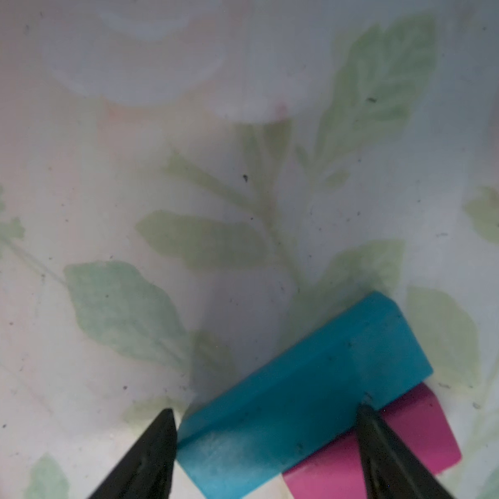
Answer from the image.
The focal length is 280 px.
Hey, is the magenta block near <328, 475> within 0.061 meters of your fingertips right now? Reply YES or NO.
YES
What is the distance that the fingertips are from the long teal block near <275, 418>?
6 millimeters from the fingertips.
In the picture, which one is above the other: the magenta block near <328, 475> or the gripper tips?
The gripper tips appear above the magenta block near <328, 475> in the picture.
